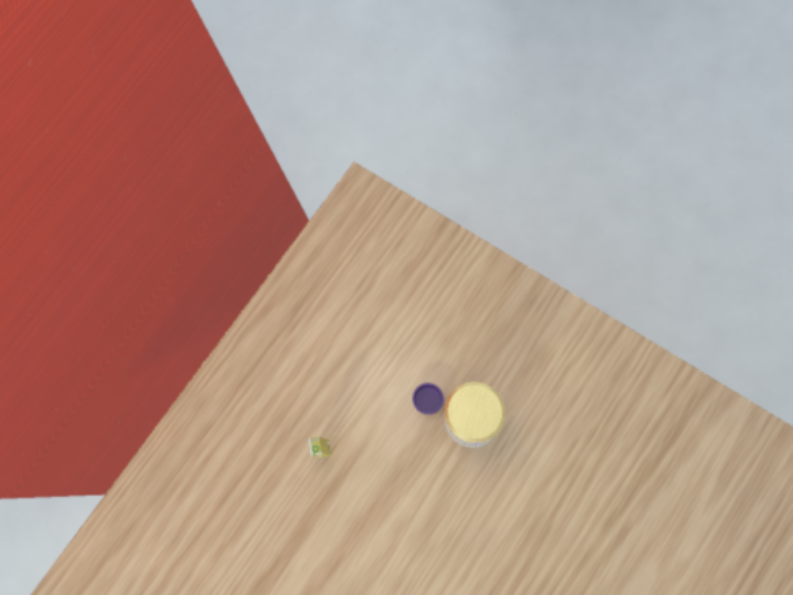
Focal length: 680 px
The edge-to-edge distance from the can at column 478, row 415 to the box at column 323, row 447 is 15.0 cm.
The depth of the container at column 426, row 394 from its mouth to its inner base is 1.3 cm.
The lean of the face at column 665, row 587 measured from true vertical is 90°.
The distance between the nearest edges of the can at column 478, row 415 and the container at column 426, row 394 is 0.7 cm.
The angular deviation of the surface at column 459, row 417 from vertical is 90°.
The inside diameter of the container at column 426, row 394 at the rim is 3.4 cm.
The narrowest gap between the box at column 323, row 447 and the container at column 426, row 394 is 11.8 cm.
